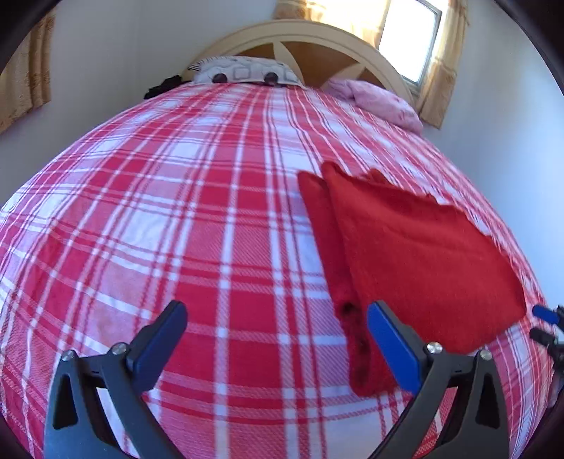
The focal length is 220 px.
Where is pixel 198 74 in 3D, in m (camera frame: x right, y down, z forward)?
(-0.395, -0.854, 0.811)

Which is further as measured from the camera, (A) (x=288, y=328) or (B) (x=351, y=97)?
(B) (x=351, y=97)

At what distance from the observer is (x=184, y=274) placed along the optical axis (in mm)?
157

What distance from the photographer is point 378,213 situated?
225 millimetres

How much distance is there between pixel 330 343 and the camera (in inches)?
5.47

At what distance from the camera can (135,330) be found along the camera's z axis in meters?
0.115

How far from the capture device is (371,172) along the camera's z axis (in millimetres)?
301

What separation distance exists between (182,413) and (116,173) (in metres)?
0.283

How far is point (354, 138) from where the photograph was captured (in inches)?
19.58

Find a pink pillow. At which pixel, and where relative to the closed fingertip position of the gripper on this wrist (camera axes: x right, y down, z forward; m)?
[377, 102], offset (0.562, -0.796, 0.782)

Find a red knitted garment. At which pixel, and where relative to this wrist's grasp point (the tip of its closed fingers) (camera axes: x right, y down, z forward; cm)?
(416, 254), offset (14.5, -2.1, 5.8)

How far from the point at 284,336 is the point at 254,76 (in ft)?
3.884

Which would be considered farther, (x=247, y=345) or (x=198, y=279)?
(x=198, y=279)

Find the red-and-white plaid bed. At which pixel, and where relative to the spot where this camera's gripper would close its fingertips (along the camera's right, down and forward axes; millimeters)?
(176, 219), offset (-96, -56, 63)

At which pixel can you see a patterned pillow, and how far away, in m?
[243,72], 0.846 m

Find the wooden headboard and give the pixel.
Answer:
[317,46]

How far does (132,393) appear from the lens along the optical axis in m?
0.040

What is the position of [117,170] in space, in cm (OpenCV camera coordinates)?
(-21.9, -9.7, 22.6)

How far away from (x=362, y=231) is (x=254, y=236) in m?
0.096

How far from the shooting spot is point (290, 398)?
0.108m

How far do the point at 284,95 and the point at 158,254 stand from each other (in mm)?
891

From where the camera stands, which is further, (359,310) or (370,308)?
(359,310)
